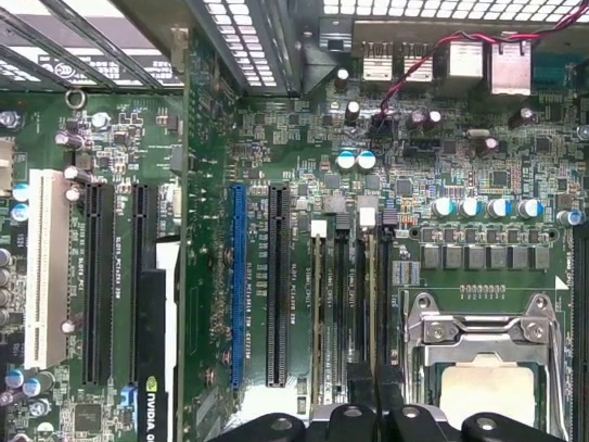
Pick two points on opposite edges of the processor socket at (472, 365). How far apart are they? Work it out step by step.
Physical span ≈ 7.5 cm
Edge pixels: (405, 365), (563, 366)
Span in pixels = sqrt((563 - 405)^2 + (366 - 365)^2) = 158 px
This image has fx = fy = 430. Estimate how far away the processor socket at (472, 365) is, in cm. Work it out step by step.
Depth = focal length * physical span / span in pixels = 430 * 7.5 / 158 = 20.4 cm
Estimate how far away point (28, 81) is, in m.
0.186
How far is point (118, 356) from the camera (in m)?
0.197
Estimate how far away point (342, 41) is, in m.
0.180
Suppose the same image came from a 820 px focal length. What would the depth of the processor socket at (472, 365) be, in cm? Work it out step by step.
Depth = focal length * physical span / span in pixels = 820 * 7.5 / 158 = 38.9 cm
